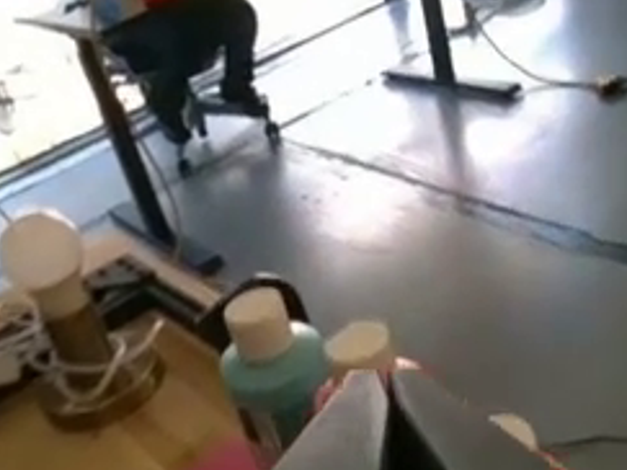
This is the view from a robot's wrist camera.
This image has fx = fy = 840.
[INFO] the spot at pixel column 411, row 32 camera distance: 413.6 centimeters.
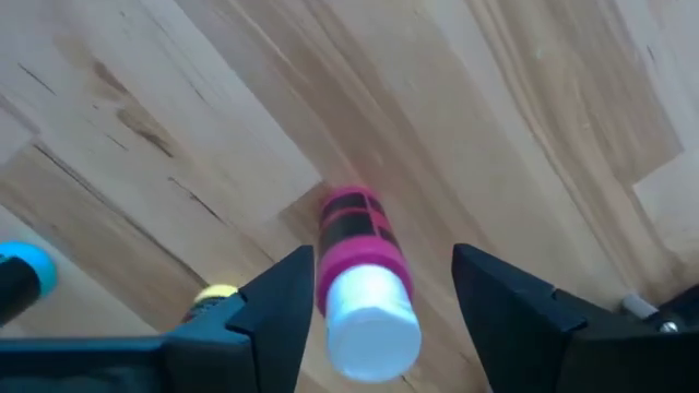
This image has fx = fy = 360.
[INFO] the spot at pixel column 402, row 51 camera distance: 16.9 centimeters.
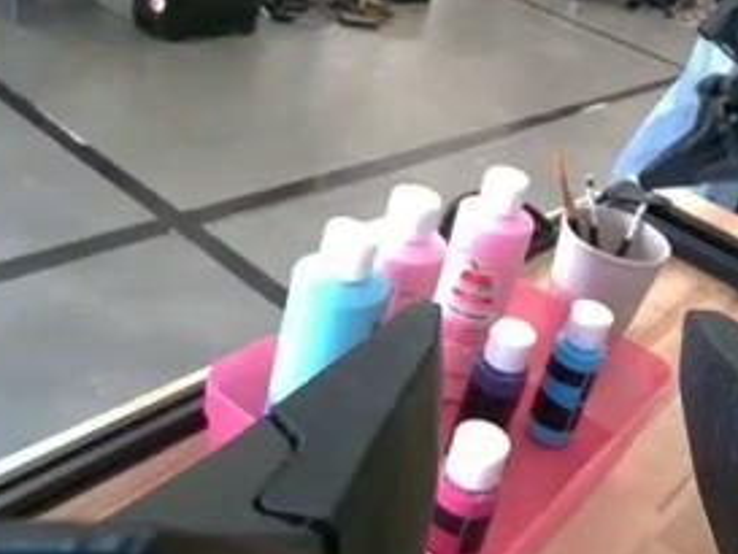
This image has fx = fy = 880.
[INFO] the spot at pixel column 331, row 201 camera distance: 270.5 centimeters.
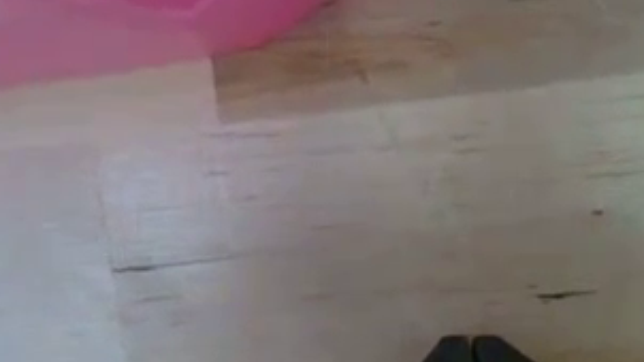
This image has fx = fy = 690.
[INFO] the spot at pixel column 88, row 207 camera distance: 12.4 centimeters.
